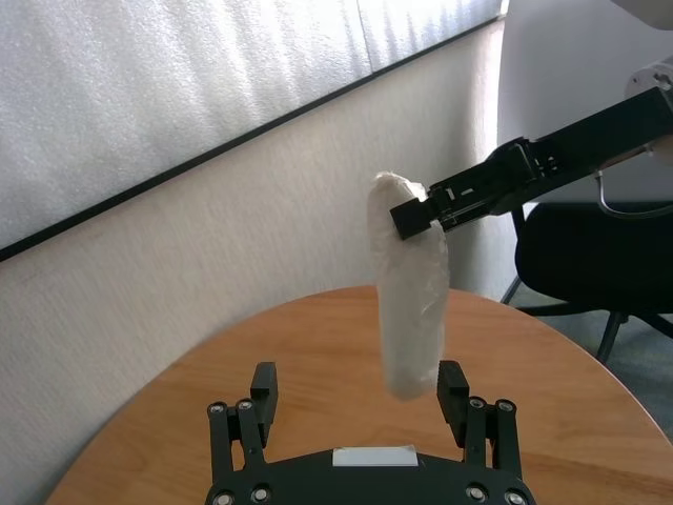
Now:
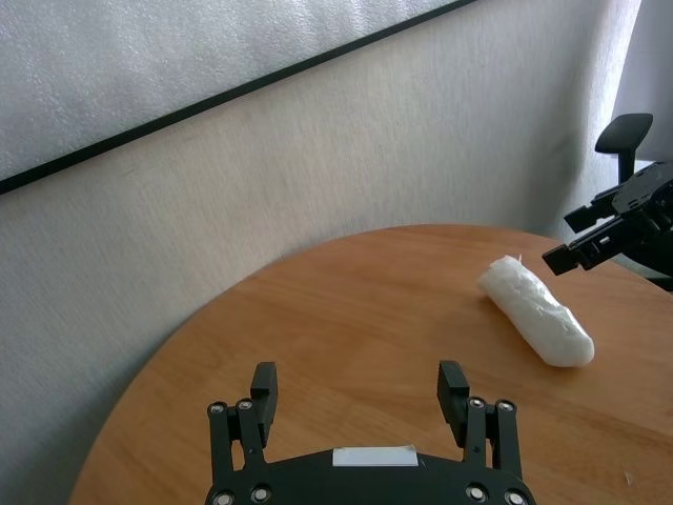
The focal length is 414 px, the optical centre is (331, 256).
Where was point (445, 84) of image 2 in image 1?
[345, 157]
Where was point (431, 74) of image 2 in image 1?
[331, 150]
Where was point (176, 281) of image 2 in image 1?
[92, 381]
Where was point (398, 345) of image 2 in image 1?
[323, 413]
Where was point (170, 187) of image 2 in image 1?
[79, 286]
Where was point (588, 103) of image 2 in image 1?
[475, 159]
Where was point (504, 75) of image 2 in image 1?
[397, 143]
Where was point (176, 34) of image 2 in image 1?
[74, 141]
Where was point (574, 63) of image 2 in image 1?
[456, 128]
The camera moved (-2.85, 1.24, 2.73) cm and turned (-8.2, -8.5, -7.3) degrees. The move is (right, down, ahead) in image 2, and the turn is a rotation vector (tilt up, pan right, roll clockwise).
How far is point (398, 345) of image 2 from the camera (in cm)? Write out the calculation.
In image 1: (323, 413)
Lens distortion: small
Without the rotation = (323, 413) rotated by (8.2, 8.5, 7.3) degrees = (368, 351)
Disparity in x = 368 - 398 = -30 px
Pixels from centre = 368 - 331 = 37 px
Depth = (focal length * move right - pixels from centre * move ahead) / disparity = (414 * (-2.85) - 37 * 2.73) / (-30) = (-1179.9 - 101.01) / (-30) = -1280.91 / (-30) = 42.7 cm
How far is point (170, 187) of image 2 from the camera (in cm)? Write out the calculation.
In image 1: (79, 286)
Lens distortion: small
Without the rotation = (79, 286) rotated by (8.2, 8.5, 7.3) degrees = (158, 200)
Disparity in y = 200 - 187 = 13 px
Pixels from centre = 200 - 256 = -56 px
Depth = (focal length * move down - pixels from centre * move ahead) / disparity = (414 * 1.24 - (-56) * 2.73) / 13 = (513.36 - (-152.88)) / 13 = 666.24 / 13 = 51.2 cm
